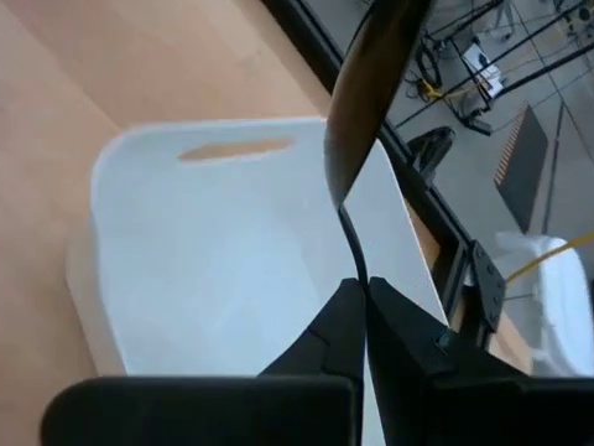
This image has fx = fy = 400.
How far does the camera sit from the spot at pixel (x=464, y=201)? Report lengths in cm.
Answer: The spot at pixel (x=464, y=201) appears at a camera distance of 217.8cm.
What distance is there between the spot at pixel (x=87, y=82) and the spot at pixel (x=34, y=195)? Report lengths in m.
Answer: In the real scene, the spot at pixel (x=87, y=82) and the spot at pixel (x=34, y=195) are separated by 0.063m, point to point.
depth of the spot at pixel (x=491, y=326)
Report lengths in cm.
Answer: The spot at pixel (x=491, y=326) appears at a camera distance of 32.9cm.
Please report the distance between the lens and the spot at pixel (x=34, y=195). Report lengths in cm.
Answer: The spot at pixel (x=34, y=195) lies at roughly 17.3cm from the camera.
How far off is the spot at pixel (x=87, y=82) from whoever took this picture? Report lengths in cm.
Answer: Looking through the camera, the spot at pixel (x=87, y=82) is about 20.0cm away.
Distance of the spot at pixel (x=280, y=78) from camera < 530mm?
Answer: Yes.
